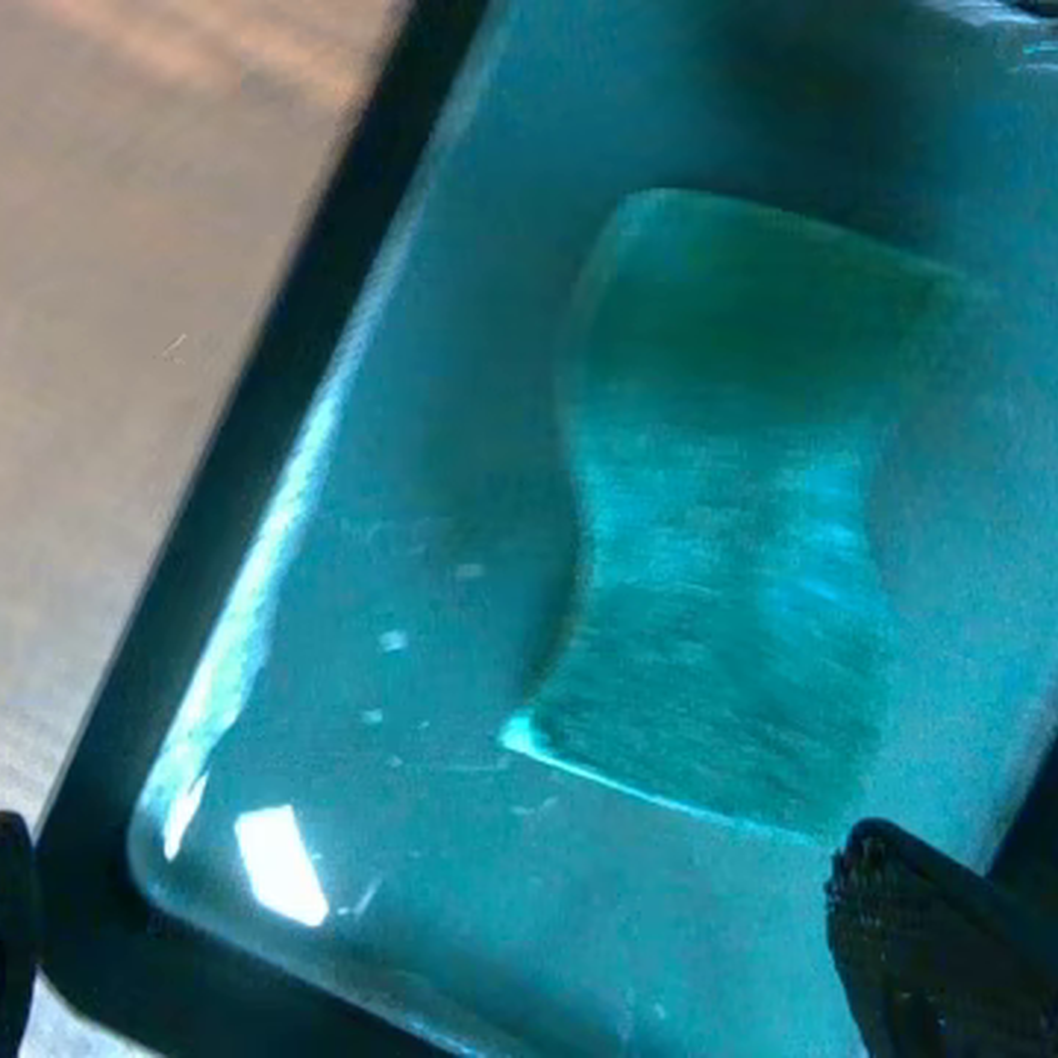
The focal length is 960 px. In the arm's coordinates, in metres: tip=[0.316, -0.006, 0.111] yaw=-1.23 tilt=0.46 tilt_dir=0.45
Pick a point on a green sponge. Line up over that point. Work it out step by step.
Green sponge: at (724, 559)
Where the gripper would land: (459, 685)
Offset right in the image: about 0.051 m
Offset up in the image: about 0.030 m
Image right, in the arm's axes = (cos(yaw), sin(yaw)) = (cos(-1.23), sin(-1.23)) = (0.334, -0.942)
Image up, in the arm's axes = (-sin(yaw), cos(yaw)) = (0.942, 0.334)
Move = offset right * image right + offset up * image up = 0.051 * (0.334, -0.942) + 0.030 * (0.942, 0.334) = (0.045, -0.038) m
New position = tip + move = (0.316, -0.006) + (0.045, -0.038) = (0.361, -0.044) m
Distance to move = sqrt(0.045^2 + (-0.038)^2) = 0.059 m
Lined up before the move (within 0.02 m)? 0.059 >= 0.02, so no
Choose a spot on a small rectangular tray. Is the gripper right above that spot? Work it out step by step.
Small rectangular tray: at (368, 733)
Where the gripper would land: (459, 685)
Offset right in the image: about -0.020 m
Offset up in the image: about -0.011 m
Image right, in the arm's axes = (cos(yaw), sin(yaw)) = (cos(-1.23), sin(-1.23)) = (0.334, -0.942)
Image up, in the arm's axes = (-sin(yaw), cos(yaw)) = (0.942, 0.334)
Move = offset right * image right + offset up * image up = -0.020 * (0.334, -0.942) + (-0.011) * (0.942, 0.334) = (-0.017, 0.015) m
New position = tip + move = (0.316, -0.006) + (-0.017, 0.015) = (0.299, 0.009) m
Distance to move = sqrt((-0.017)^2 + 0.015^2) = 0.023 m
Lined up (within 0.02 m)? 0.023 >= 0.02, so no
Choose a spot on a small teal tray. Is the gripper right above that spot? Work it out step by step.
Small teal tray: at (368, 636)
Where the gripper would land: (459, 685)
Offset right in the image: about -0.020 m
Offset up in the image: about 0.011 m
Image right, in the arm's axes = (cos(yaw), sin(yaw)) = (cos(-1.23), sin(-1.23)) = (0.334, -0.942)
Image up, in the arm's axes = (-sin(yaw), cos(yaw)) = (0.942, 0.334)
Move = offset right * image right + offset up * image up = -0.020 * (0.334, -0.942) + 0.011 * (0.942, 0.334) = (0.004, 0.023) m
New position = tip + move = (0.316, -0.006) + (0.004, 0.023) = (0.320, 0.017) m
Distance to move = sqrt(0.004^2 + 0.023^2) = 0.023 m
Lined up (within 0.02 m)? 0.023 >= 0.02, so no
